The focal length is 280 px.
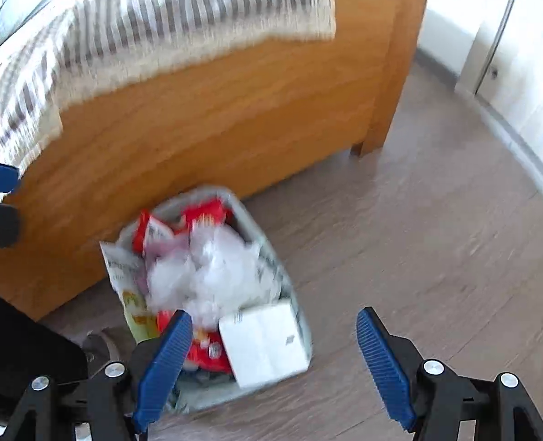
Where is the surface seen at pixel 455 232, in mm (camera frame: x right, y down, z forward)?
(403, 21, 525)

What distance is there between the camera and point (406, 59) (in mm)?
401

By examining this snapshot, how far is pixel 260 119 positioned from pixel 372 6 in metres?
0.232

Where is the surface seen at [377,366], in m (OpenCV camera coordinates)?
(0.039, 0.052, 0.087)

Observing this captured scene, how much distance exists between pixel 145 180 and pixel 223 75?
0.176 m

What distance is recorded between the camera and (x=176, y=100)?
28.3 cm

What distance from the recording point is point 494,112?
613 millimetres

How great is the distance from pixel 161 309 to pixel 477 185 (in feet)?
2.404

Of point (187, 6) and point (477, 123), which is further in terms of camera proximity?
point (477, 123)

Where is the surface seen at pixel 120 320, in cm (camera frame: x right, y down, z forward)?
(-31.6, 20.3, 50.1)

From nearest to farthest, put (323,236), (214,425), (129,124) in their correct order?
(129,124), (214,425), (323,236)

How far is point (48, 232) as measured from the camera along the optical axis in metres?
0.317

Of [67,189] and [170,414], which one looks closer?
[67,189]

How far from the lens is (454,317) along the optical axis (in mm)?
445

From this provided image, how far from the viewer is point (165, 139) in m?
0.321

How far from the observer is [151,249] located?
353 millimetres

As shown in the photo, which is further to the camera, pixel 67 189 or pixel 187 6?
pixel 67 189

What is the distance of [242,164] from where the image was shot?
0.445m

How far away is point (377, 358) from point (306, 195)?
1.695 ft

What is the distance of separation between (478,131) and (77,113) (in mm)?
942

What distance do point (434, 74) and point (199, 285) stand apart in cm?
101.1

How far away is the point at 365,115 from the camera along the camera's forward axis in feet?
1.618

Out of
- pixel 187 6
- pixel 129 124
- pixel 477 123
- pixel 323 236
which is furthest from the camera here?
pixel 477 123
